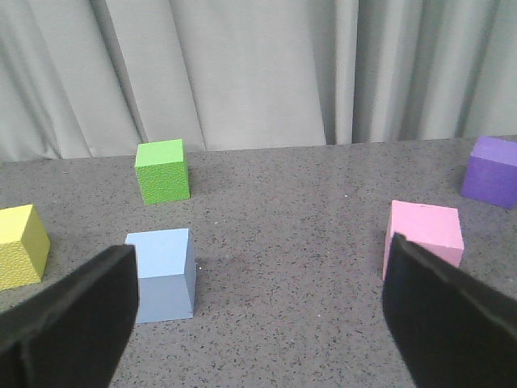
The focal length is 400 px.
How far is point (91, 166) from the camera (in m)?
0.623
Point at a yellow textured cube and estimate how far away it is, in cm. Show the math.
Pixel: (24, 238)
Endpoints: (25, 205), (25, 284)
Size in the image = 284 - 205 = 79 px
Real size ≈ 8.3 cm
Distance from the camera = focal length * real size / size in the image = 400 * 8.3 / 79 = 42.0 cm
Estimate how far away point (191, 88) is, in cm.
59.5
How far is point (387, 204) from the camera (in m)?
0.505
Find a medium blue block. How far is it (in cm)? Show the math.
Pixel: (166, 264)
Endpoints: (157, 231), (169, 319)
Size in the image = sqrt((169 - 157)^2 + (319 - 231)^2) = 89 px
Real size ≈ 8.3 cm
Distance from the camera = focal length * real size / size in the image = 400 * 8.3 / 89 = 37.3 cm
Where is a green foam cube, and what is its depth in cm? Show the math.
Pixel: (160, 165)
Endpoints: (157, 142), (166, 200)
Size in the image = sqrt((166 - 157)^2 + (200 - 142)^2) = 59 px
Real size ≈ 8.1 cm
Distance from the camera = focal length * real size / size in the image = 400 * 8.1 / 59 = 54.9 cm
